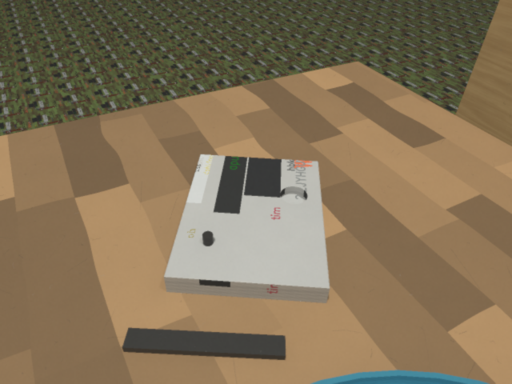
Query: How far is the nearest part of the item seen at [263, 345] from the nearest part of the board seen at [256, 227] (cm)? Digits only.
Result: 2.4
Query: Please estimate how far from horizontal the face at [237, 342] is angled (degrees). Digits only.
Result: 0
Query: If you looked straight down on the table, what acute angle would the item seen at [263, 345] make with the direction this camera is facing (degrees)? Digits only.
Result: 89
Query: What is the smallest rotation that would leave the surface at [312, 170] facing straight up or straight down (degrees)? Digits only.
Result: 0
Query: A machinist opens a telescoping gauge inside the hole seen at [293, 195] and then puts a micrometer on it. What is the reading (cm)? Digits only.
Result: 1.9
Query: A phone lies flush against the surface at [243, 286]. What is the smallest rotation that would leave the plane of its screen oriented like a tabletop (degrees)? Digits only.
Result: 88
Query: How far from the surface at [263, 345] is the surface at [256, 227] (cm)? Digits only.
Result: 7.4
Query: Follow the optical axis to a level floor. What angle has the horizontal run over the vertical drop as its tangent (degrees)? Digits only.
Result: 50
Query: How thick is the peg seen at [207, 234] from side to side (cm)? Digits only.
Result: 0.6
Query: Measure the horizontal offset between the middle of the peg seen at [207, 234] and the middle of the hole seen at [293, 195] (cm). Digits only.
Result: 7.1
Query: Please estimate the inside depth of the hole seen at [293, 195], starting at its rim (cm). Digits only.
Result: 0.7
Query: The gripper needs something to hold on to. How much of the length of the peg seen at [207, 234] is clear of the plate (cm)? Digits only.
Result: 0.7
